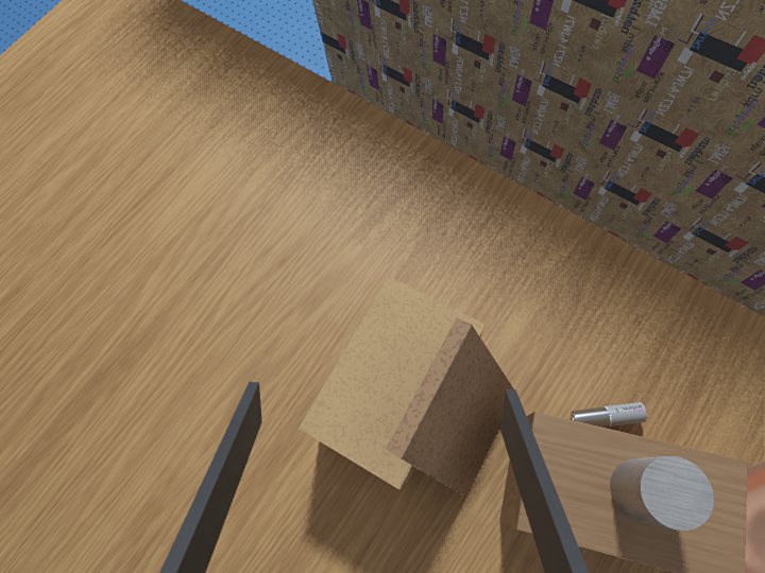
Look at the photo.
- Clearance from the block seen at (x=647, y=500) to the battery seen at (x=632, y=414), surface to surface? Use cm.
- 0.4cm
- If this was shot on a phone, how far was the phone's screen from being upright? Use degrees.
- 70 degrees
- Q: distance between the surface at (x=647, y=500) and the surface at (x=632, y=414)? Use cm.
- 12.6cm
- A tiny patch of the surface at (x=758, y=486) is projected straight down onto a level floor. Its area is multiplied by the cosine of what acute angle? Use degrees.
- 38 degrees
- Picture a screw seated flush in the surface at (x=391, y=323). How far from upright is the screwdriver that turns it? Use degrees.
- 0 degrees
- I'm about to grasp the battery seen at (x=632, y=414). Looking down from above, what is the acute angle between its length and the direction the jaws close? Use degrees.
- 8 degrees
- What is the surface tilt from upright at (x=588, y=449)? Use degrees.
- 90 degrees
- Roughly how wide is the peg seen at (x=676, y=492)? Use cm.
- 3.4cm
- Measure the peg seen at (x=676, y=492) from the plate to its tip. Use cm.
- 4.7cm
